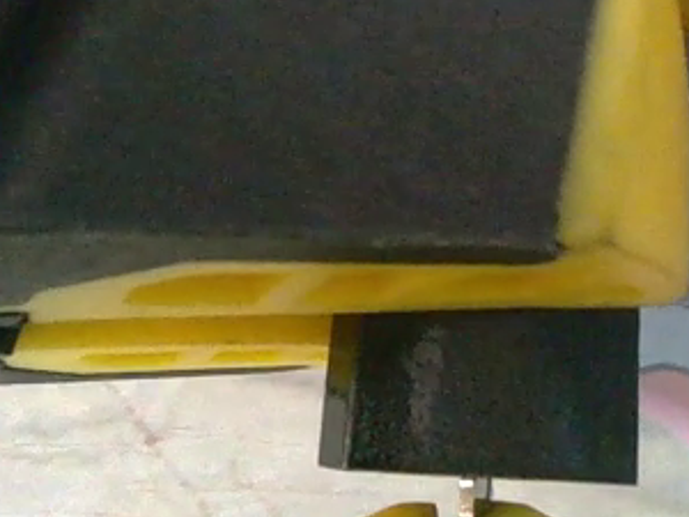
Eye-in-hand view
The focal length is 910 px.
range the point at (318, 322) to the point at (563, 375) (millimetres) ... 23
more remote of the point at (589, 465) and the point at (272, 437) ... point at (272, 437)
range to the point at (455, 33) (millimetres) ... 57
